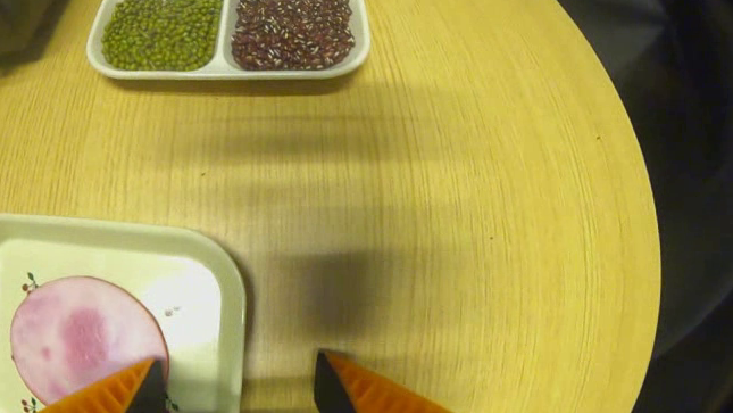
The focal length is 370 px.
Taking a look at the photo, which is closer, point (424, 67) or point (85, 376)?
point (85, 376)

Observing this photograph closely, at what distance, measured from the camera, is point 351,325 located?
153 millimetres

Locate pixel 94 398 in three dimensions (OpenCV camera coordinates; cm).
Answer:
(-8.3, 7.6, 8.0)

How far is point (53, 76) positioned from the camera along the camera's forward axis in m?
0.141

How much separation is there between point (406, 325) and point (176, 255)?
11.0 centimetres

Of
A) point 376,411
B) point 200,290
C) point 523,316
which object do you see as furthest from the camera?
point 523,316

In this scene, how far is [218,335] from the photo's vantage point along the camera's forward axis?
0.134 metres

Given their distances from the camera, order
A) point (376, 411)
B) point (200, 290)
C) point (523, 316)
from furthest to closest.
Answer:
point (523, 316) → point (200, 290) → point (376, 411)

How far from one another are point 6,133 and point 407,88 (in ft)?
0.771

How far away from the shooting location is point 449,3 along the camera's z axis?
23.3 cm

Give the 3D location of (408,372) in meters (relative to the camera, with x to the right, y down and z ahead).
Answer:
(0.026, 0.086, 0.155)

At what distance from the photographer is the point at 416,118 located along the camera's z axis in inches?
7.49

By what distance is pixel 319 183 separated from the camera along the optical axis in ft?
0.544

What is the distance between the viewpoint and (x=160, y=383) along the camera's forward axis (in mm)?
113

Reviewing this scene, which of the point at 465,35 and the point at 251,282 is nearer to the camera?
the point at 251,282

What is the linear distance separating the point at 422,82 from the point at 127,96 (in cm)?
16.3

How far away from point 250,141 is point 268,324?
9.5 centimetres

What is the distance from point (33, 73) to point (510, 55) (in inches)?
12.75

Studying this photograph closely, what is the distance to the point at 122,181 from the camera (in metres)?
0.140

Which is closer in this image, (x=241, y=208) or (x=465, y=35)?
(x=241, y=208)

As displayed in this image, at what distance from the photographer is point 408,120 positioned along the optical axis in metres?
0.189

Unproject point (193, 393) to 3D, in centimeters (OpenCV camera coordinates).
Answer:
(-6.7, 9.2, 12.4)

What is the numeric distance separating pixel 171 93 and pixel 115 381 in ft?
0.514
